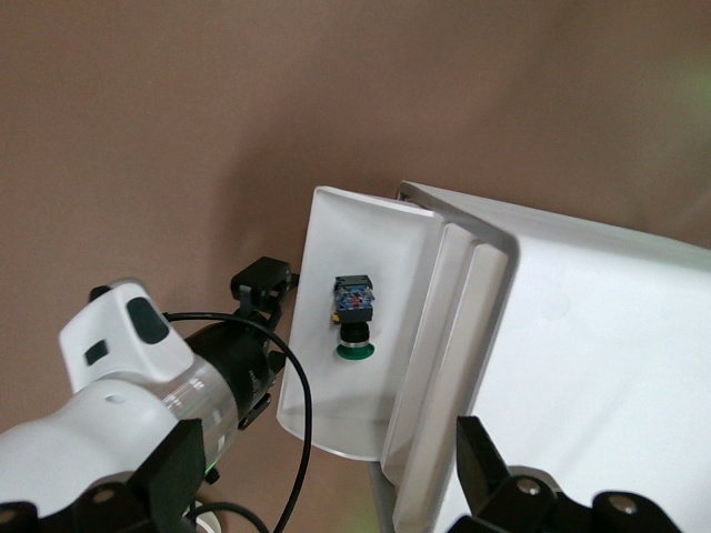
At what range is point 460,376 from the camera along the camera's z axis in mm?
282

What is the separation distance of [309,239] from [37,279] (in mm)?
312

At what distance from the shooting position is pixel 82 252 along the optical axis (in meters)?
0.464

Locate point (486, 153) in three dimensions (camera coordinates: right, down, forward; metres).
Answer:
(0.146, -0.131, 0.489)

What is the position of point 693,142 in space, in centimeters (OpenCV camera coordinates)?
(41.0, -15.4, 52.1)

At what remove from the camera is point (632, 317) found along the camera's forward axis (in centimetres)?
23.3

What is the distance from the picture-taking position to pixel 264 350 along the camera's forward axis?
1.038ft

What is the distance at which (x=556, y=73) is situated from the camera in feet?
1.544

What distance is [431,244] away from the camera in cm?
42.8

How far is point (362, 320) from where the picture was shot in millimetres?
417

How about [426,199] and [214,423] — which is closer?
[214,423]

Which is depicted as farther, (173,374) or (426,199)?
(426,199)

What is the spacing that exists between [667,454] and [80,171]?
1.823ft

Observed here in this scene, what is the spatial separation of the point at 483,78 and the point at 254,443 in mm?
515

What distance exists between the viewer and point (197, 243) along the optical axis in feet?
1.569

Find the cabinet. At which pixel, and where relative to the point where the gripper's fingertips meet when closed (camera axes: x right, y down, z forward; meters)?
(600, 366), offset (0.148, -0.004, 0.078)

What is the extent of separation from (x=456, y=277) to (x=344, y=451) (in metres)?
0.229

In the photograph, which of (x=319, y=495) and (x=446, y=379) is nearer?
(x=446, y=379)
